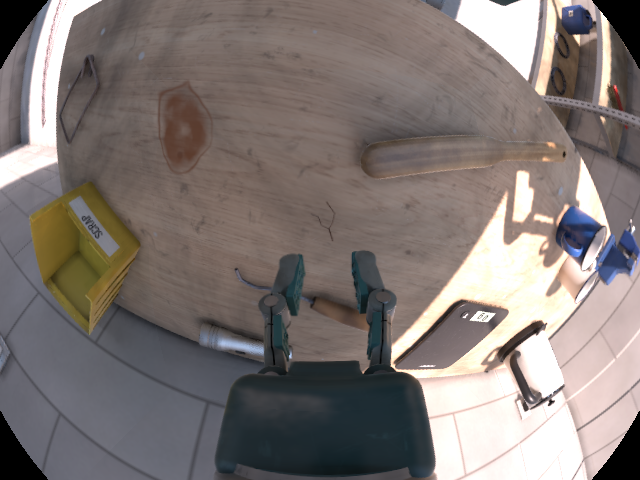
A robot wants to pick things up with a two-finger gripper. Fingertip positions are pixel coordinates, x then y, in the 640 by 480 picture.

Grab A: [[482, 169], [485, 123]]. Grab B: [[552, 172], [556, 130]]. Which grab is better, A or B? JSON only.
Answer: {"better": "A", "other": "slips"}

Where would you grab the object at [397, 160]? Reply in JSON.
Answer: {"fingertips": [[476, 173], [481, 121]]}

